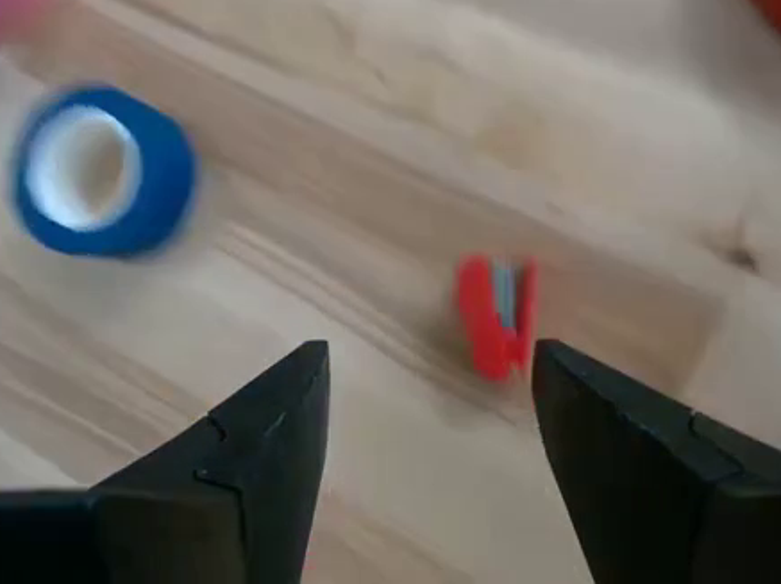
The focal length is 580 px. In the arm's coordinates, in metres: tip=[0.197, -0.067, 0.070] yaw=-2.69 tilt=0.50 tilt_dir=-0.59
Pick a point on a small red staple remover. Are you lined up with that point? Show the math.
Small red staple remover: at (494, 281)
Spot straight below the gripper: (483, 335)
Error right in the image ≈ 0.003 m
Error up in the image ≈ 0.017 m
Image right, in the arm's axes = (cos(yaw), sin(yaw)) = (cos(-2.69), sin(-2.69)) = (-0.900, -0.436)
Image up, in the arm's axes = (-sin(yaw), cos(yaw)) = (0.436, -0.900)
Move = error right * image right + error up * image up = 0.003 * (-0.900, -0.436) + 0.017 * (0.436, -0.900) = (0.005, -0.017) m
New position = tip + move = (0.197, -0.067) + (0.005, -0.017) = (0.202, -0.084) m
Length of the move = sqrt(0.005^2 + (-0.017)^2) = 0.018 m
Lined up (within 0.02 m)? 0.018 < 0.02, so yes
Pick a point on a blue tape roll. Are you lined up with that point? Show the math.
Blue tape roll: at (106, 174)
Spot straight below the gripper: (483, 335)
Error right in the image ≈ -0.149 m
Error up in the image ≈ 0.061 m
Image right, in the arm's axes = (cos(yaw), sin(yaw)) = (cos(-2.69), sin(-2.69)) = (-0.900, -0.436)
Image up, in the arm's axes = (-sin(yaw), cos(yaw)) = (0.436, -0.900)
Move = error right * image right + error up * image up = -0.149 * (-0.900, -0.436) + 0.061 * (0.436, -0.900) = (0.161, 0.010) m
New position = tip + move = (0.197, -0.067) + (0.161, 0.010) = (0.358, -0.057) m
Length of the move = sqrt(0.161^2 + 0.010^2) = 0.161 m
Lined up (within 0.02 m)? 0.161 >= 0.02, so no
